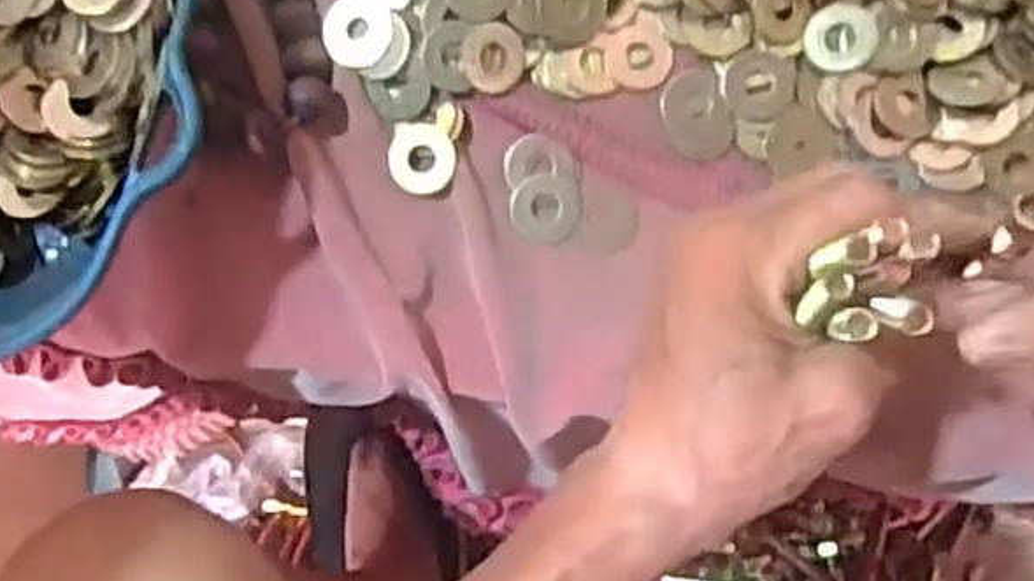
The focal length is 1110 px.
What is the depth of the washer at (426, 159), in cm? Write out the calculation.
Opposite edges: (422, 121), (422, 197)
Physical size ≈ 2.8 cm
Apparent size = 197 - 121 = 76 px
Depth = focal length · physical size / apparent size = 1110 · 2.8 / 76 = 40.9 cm
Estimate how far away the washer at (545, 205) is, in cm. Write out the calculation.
Opposite edges: (508, 209), (582, 209)
Physical size ≈ 2.7 cm
Apparent size = 582 - 508 = 74 px
Depth = focal length · physical size / apparent size = 1110 · 2.7 / 74 = 40.5 cm
